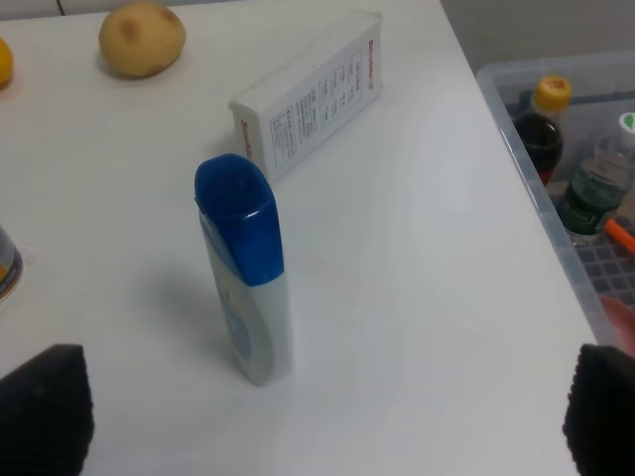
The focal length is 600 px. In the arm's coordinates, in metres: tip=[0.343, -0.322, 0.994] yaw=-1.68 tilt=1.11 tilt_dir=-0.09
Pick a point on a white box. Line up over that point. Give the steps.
White box: pixel (296, 106)
Spot straight below the gripper: below the image
Offset right in the image ≈ -0.016 m
Offset up in the image ≈ 0.327 m
Image right, in the arm's axes = (cos(yaw), sin(yaw)) = (cos(-1.68), sin(-1.68)) = (-0.109, -0.994)
Image up, in the arm's axes = (-sin(yaw), cos(yaw)) = (0.994, -0.109)
Move = offset right × image right + offset up × image up = -0.016 × (-0.109, -0.994) + 0.327 × (0.994, -0.109) = (0.327, -0.020) m
Goal = tip + move = (0.343, -0.322) + (0.327, -0.020) = (0.670, -0.342) m
Length of the move = √(0.327² + (-0.020)²) = 0.328 m
Lined up already (within 0.02 m)? 0.328 ≥ 0.02, so no
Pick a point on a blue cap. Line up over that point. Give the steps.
Blue cap: pixel (234, 195)
Spot straight below the gripper: below the image
Offset right in the image ≈ -0.039 m
Offset up in the image ≈ 0.138 m
Image right, in the arm's axes = (cos(yaw), sin(yaw)) = (cos(-1.68), sin(-1.68)) = (-0.109, -0.994)
Image up, in the arm's axes = (-sin(yaw), cos(yaw)) = (0.994, -0.109)
Move = offset right × image right + offset up × image up = -0.039 × (-0.109, -0.994) + 0.138 × (0.994, -0.109) = (0.141, 0.024) m
Goal = tip + move = (0.343, -0.322) + (0.141, 0.024) = (0.484, -0.298) m
Length of the move = √(0.141² + 0.024²) = 0.143 m
Lined up already (within 0.02 m)? 0.143 ≥ 0.02, so no
